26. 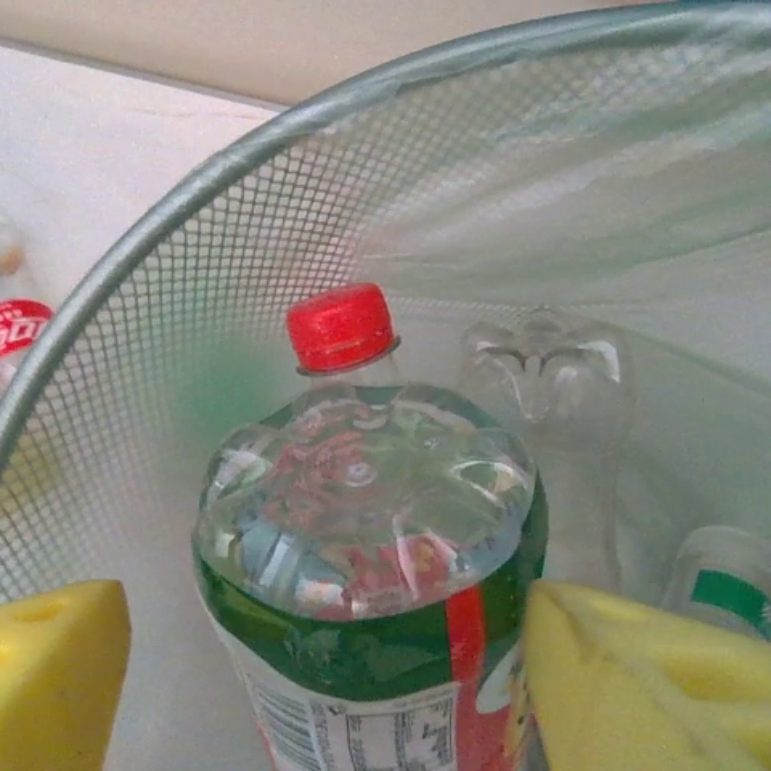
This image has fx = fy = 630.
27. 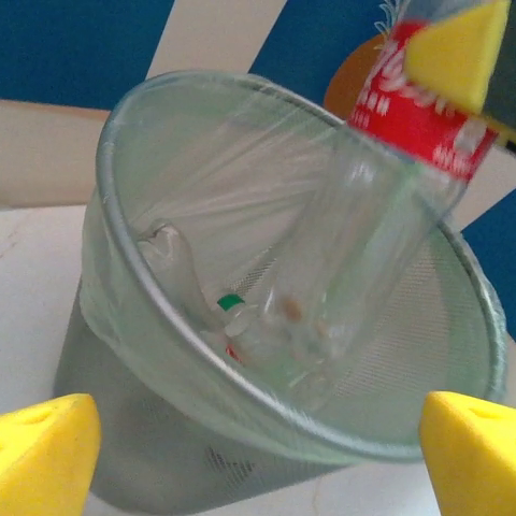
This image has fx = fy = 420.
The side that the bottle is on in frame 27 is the right.
